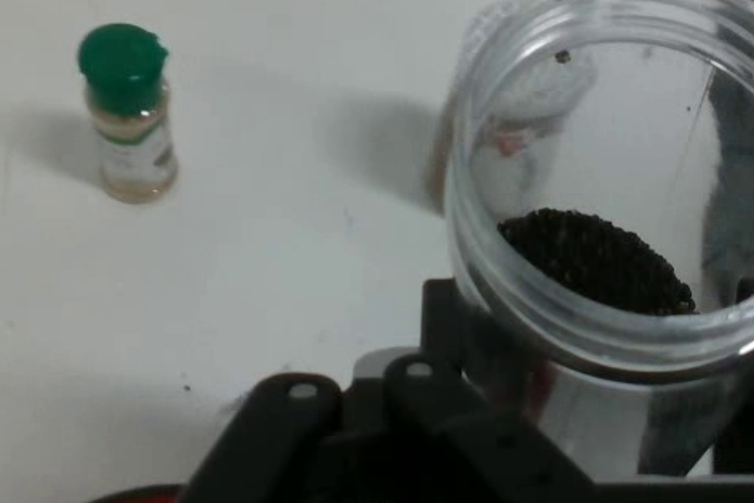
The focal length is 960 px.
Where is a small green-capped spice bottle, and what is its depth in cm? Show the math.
Pixel: (120, 58)
Endpoints: (93, 116), (167, 109)
Apparent size = sqrt((167 - 93)^2 + (116 - 109)^2) = 74 px
Physical size: about 3.3 cm
Depth = focal length * physical size / apparent size = 960 * 3.3 / 74 = 42.8 cm
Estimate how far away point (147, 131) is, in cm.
45.8
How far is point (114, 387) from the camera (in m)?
0.46
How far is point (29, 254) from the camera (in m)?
0.48
